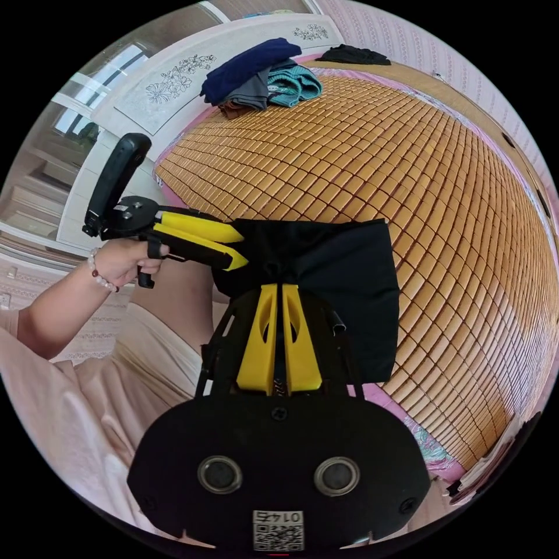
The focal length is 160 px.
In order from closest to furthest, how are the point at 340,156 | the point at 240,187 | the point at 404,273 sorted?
the point at 404,273 < the point at 340,156 < the point at 240,187

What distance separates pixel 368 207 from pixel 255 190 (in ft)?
0.77

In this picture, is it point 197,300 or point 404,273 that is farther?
point 197,300

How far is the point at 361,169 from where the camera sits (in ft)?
0.82

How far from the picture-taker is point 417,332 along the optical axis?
7.75 inches

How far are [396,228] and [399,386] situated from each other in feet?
0.86

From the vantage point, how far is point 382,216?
0.23 metres

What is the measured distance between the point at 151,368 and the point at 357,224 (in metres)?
0.41

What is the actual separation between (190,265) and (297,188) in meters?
0.29

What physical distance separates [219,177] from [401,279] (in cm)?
48.1

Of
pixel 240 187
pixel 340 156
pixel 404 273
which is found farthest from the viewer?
pixel 240 187

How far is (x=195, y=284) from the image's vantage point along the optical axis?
0.34 m

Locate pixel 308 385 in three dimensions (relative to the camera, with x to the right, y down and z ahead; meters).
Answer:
(0.011, 0.040, 0.058)

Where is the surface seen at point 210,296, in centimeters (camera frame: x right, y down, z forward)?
(-16.9, 2.2, 37.1)

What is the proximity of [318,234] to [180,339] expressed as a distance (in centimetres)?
31.2

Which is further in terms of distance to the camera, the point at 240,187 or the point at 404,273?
the point at 240,187

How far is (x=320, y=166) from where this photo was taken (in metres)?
0.28

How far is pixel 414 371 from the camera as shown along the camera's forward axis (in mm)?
187

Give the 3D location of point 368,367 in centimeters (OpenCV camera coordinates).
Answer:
(12.9, 11.9, 20.3)

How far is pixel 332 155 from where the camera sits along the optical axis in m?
0.27

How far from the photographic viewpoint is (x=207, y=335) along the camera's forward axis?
0.33m

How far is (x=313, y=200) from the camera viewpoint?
276 millimetres

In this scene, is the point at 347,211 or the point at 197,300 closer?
the point at 347,211
